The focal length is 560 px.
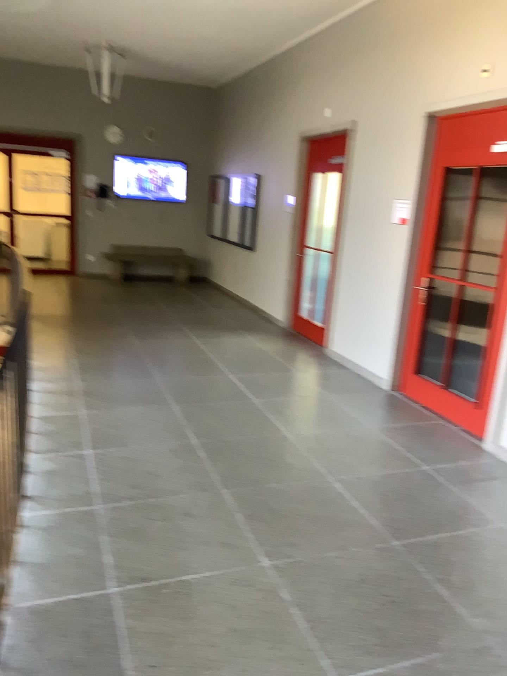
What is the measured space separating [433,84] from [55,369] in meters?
3.87

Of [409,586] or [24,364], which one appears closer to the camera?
[409,586]

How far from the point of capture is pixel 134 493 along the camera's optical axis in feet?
10.00

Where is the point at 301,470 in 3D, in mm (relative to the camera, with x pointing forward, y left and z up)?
(3477, -301, -864)

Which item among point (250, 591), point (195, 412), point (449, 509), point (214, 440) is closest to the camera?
point (250, 591)

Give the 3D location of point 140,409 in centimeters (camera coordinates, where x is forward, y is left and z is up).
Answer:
(421, 84, -59)

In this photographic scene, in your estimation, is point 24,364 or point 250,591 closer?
point 250,591

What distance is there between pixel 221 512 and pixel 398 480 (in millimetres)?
1173

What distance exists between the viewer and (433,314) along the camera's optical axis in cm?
464

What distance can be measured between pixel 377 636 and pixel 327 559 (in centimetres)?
47

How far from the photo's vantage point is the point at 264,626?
2195 millimetres

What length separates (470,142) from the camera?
4.20 meters

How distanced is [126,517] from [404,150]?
12.3 ft

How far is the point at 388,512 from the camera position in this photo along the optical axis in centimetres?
308

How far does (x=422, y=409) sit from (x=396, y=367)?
0.46 m

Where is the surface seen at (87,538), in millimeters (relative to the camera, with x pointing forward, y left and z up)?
(2621, 772, -972)

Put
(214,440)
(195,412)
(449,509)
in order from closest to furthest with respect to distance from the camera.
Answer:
(449,509) → (214,440) → (195,412)

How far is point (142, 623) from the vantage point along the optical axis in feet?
7.07

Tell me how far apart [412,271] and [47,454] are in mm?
3200

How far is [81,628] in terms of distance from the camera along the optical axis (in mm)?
2105

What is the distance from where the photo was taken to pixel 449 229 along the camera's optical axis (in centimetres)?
441

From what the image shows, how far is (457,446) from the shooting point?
3.99 m
